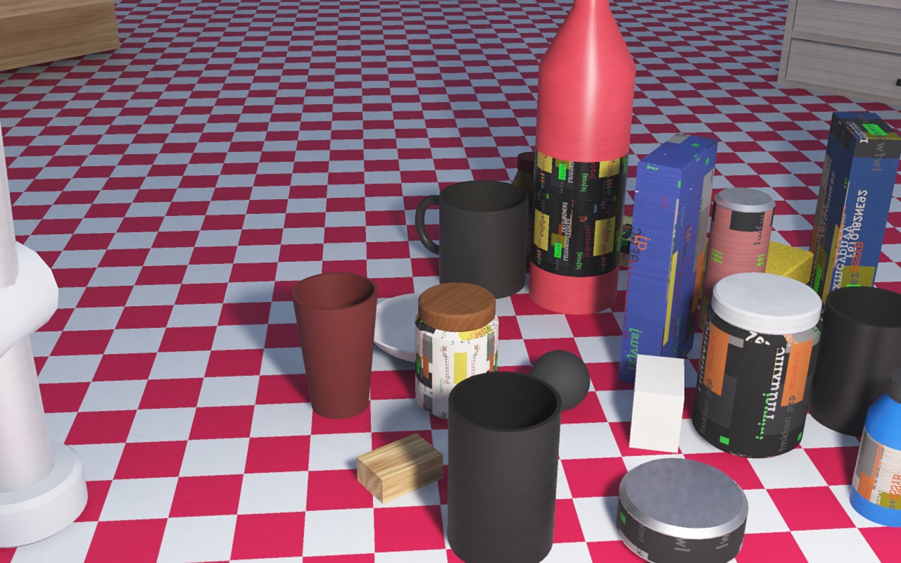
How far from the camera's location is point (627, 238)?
1082 mm

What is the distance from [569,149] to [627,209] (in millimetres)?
339

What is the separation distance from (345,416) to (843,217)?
1.636ft

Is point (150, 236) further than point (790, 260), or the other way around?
point (150, 236)

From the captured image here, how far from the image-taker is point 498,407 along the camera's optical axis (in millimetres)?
689

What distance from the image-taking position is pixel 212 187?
1.303m

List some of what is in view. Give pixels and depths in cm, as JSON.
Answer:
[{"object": "ball", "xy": [564, 376], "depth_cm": 80.7}, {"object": "box", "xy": [853, 201], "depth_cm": 94.6}]

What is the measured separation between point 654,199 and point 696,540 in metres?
0.274

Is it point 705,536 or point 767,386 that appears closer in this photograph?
point 705,536

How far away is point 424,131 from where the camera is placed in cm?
152.5

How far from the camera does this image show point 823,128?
5.086ft

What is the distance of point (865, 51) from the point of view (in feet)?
5.447

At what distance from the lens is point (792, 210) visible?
124.2 centimetres

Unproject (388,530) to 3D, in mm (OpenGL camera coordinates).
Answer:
(-43, -171, -699)

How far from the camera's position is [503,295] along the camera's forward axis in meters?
1.022

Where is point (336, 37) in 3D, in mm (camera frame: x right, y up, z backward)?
(-234, 501, -2102)

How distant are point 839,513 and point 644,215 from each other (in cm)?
26.2

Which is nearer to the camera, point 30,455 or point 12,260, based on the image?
point 12,260
